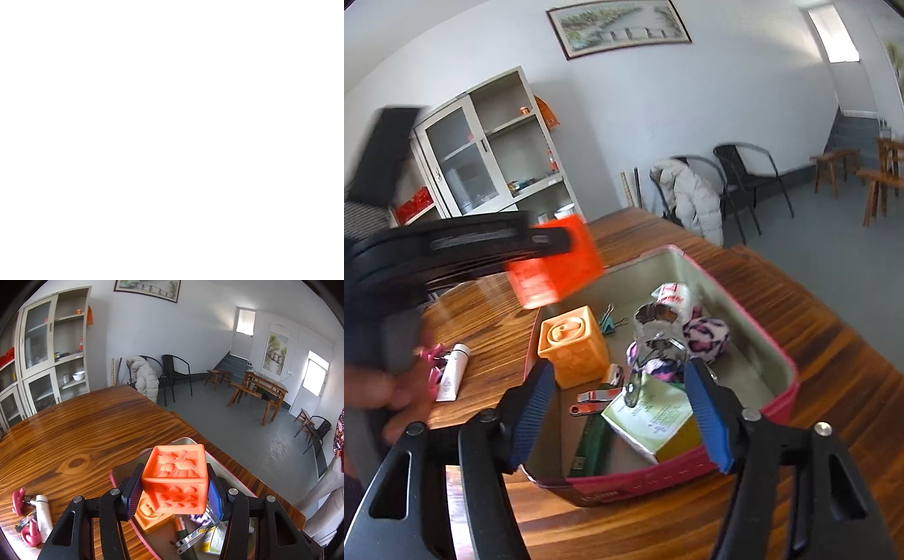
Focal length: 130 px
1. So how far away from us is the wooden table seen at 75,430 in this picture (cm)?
Around 33.4 centimeters.
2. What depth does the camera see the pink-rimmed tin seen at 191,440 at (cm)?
I'd estimate 27.7 centimeters.
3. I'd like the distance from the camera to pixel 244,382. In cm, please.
Around 228.4 centimeters.
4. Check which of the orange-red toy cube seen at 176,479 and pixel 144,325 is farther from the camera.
Pixel 144,325, I'd say.
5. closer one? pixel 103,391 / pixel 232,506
Pixel 232,506 is nearer.
